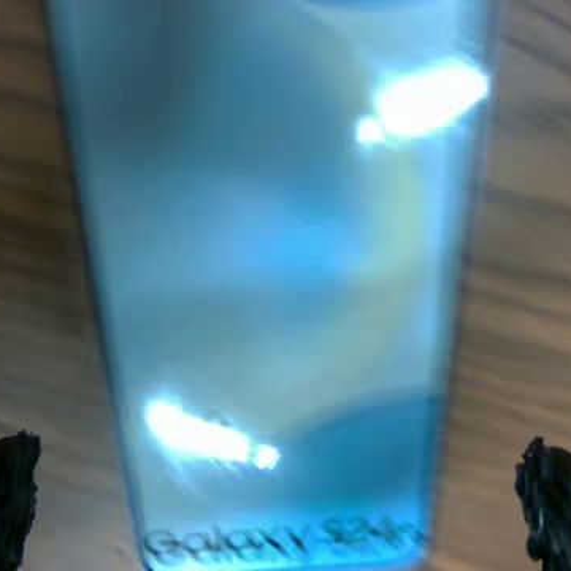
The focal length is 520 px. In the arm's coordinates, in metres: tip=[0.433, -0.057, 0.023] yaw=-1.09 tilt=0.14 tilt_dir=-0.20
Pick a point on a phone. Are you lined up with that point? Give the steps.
Phone: at (275, 119)
Spot straight below the gripper: (272, 405)
Offset right in the image ≈ 0.000 m
Offset up in the image ≈ 0.061 m
Image right, in the arm's axes = (cos(yaw), sin(yaw)) = (cos(-1.09), sin(-1.09)) = (0.462, -0.887)
Image up, in the arm's axes = (-sin(yaw), cos(yaw)) = (0.887, 0.462)
Move = offset right × image right + offset up × image up = 0.000 × (0.462, -0.887) + 0.061 × (0.887, 0.462) = (0.054, 0.028) m
Target = tip + move = (0.433, -0.057) + (0.054, 0.028) = (0.487, -0.029) m
Distance to move = √(0.054² + 0.028²) = 0.061 m
Lined up (within 0.02 m)? 0.061 ≥ 0.02, so no
